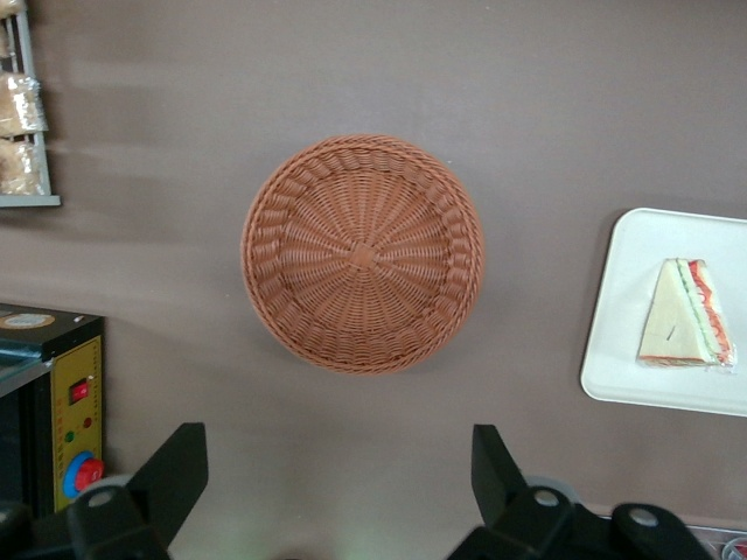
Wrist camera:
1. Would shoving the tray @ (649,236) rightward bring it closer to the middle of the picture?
no
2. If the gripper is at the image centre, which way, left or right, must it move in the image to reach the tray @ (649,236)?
right
